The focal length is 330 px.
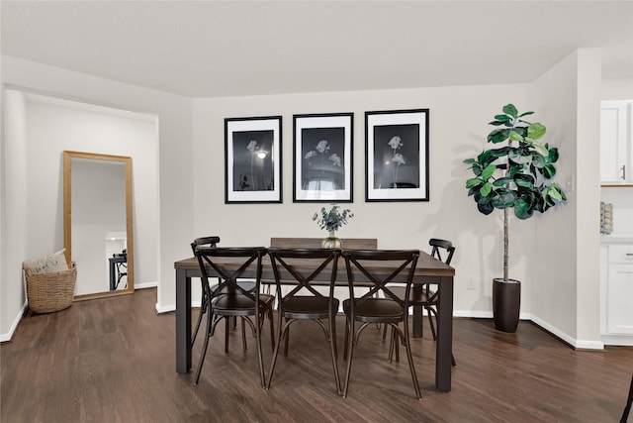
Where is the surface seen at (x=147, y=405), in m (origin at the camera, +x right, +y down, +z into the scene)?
(-1.02, 1.17, 1.98)

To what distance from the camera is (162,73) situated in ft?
11.0

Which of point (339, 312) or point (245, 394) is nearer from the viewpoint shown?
point (245, 394)

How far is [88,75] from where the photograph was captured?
3.37 metres

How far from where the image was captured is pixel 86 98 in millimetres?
3389

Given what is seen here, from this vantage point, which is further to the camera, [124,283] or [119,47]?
[124,283]

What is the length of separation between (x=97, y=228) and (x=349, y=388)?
13.4 feet

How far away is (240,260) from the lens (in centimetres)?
255

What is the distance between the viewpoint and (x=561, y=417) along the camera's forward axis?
1872 mm

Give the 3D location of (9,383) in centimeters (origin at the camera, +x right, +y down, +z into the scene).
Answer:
(-207, 116, 222)

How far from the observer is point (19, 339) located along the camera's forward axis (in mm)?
2994

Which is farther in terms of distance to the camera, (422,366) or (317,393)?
(422,366)

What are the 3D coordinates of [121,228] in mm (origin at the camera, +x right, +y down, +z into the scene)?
(-2768, 238, 4664)

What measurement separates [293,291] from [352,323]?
46 cm

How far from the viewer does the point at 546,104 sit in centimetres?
333

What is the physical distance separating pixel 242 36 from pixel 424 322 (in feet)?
10.6

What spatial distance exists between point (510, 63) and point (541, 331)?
8.55ft

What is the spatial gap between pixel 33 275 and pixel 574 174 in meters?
5.56

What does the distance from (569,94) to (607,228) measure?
50.4 inches

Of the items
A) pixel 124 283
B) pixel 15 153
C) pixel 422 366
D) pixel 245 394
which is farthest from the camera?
pixel 124 283

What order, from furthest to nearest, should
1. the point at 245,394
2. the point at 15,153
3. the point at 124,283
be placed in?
the point at 124,283, the point at 15,153, the point at 245,394

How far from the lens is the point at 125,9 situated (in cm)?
228

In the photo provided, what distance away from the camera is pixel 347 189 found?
151 inches
